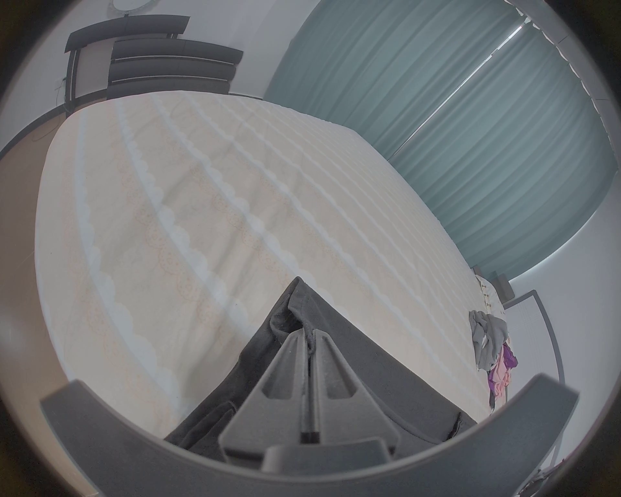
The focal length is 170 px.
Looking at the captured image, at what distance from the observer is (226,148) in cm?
22.2

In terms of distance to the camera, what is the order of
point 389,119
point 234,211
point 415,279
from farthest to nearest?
point 389,119, point 415,279, point 234,211

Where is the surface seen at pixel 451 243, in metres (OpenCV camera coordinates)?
(0.889, -0.030, 0.869)

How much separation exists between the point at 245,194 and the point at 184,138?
146 millimetres

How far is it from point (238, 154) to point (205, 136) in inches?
2.73

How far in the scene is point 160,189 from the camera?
134mm

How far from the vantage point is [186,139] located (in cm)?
18.8

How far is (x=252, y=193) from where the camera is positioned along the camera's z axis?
20.2 centimetres

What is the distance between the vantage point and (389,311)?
224 mm

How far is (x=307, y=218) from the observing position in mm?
233

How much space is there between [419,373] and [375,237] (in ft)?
0.806

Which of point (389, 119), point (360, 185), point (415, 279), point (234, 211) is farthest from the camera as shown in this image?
point (389, 119)

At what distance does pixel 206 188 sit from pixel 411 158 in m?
1.546

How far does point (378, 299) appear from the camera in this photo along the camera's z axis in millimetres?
226

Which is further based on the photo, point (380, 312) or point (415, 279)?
point (415, 279)

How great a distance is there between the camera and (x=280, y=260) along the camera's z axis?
0.175 metres

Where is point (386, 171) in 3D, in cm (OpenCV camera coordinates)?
(39.2, -40.0, 77.6)

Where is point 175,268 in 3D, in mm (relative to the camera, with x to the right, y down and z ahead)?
(-112, 16, 115)

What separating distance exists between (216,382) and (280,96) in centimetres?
233.9

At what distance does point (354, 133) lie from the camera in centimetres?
101.7

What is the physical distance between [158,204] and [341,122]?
5.622ft

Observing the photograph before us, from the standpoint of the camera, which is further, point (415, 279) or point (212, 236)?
point (415, 279)

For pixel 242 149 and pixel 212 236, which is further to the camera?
pixel 242 149
